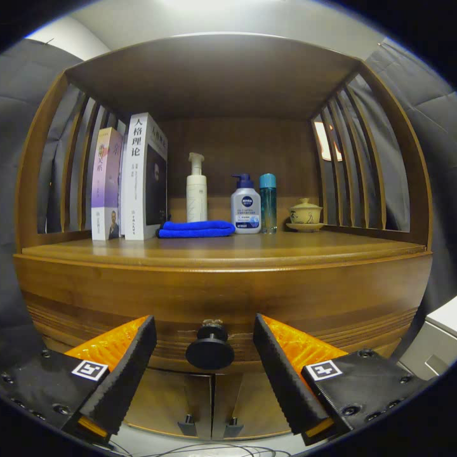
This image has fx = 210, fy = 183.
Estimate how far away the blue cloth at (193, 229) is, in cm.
37.3
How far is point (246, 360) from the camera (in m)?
0.169
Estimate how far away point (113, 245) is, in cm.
26.5
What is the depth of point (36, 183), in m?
0.214
